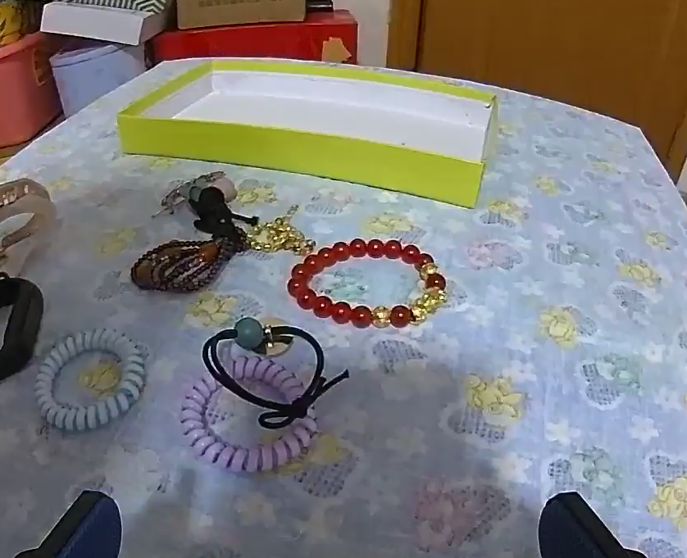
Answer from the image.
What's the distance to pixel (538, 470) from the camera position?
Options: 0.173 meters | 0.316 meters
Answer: 0.173 meters
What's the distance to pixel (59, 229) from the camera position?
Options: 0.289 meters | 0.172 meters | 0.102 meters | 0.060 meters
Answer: 0.289 meters
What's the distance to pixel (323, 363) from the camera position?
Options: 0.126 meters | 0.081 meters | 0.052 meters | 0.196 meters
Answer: 0.196 meters
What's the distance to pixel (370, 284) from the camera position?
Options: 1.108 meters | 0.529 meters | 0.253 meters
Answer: 0.253 meters
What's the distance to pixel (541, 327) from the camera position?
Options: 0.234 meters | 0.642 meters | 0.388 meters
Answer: 0.234 meters
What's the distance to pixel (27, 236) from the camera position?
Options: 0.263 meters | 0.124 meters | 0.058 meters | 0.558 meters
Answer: 0.263 meters
